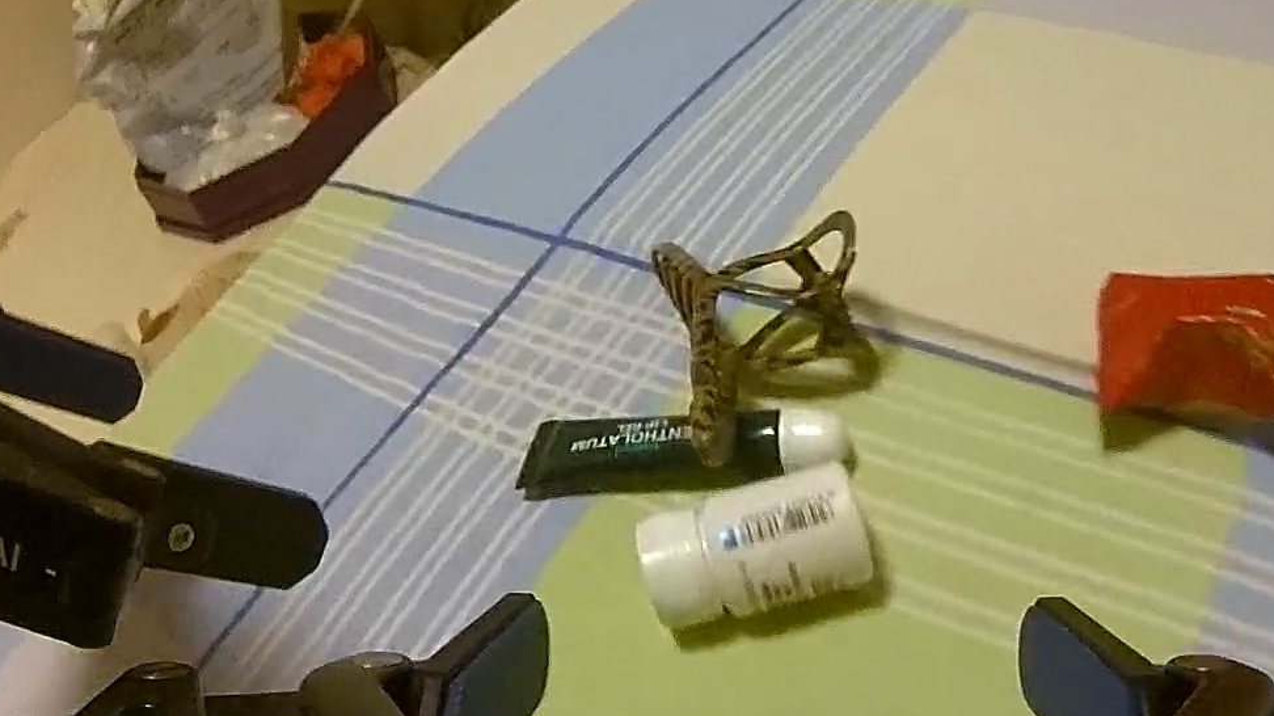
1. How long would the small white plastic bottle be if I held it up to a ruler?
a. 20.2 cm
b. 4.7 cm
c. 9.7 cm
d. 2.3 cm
b
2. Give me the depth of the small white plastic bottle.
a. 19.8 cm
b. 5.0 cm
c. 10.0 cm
a
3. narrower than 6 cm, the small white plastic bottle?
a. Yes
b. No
a
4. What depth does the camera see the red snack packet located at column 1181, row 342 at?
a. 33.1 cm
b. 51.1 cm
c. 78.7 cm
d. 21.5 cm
d
